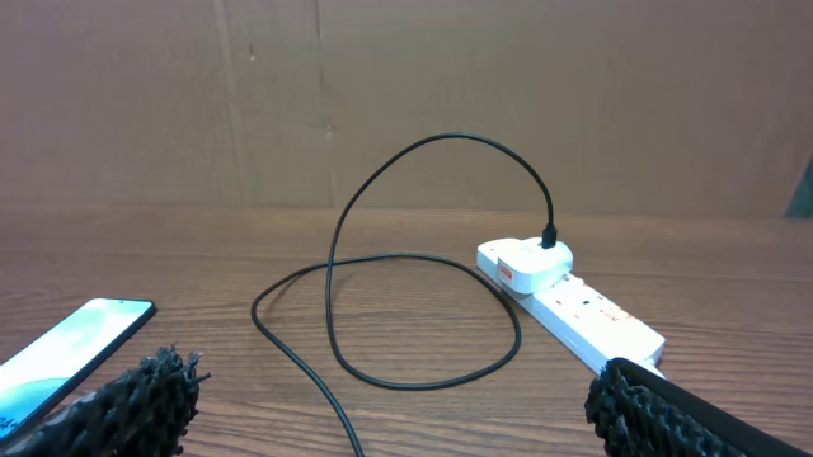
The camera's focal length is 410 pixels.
Looking at the gripper, is the phone off to its left or its right? Reply in plain English.
Answer: From what I can see, left.
Looking at the gripper, is the white plug at (593, 328) off to its left or its right? Reply in plain English.
Answer: From what I can see, right.
How far past the fingertips, in the pointing direction, is the phone in centimeters? Reply in plain English.
Answer: 18.6 cm from the fingertips.
How far forward of the tool tip is the white plug at (593, 328), along the tool axis in centimeters? Reply in plain English.
Answer: 20.6 cm ahead.
